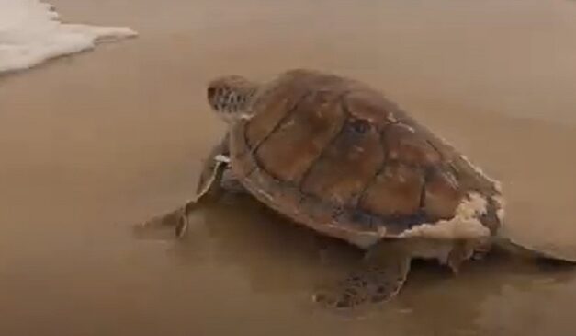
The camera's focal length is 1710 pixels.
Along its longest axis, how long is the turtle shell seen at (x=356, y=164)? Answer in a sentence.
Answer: Lengthwise, the turtle shell seen at (x=356, y=164) comes in at around 0.41 m.
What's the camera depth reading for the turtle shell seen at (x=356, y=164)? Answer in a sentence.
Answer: The turtle shell seen at (x=356, y=164) is at a depth of 2.49 m.
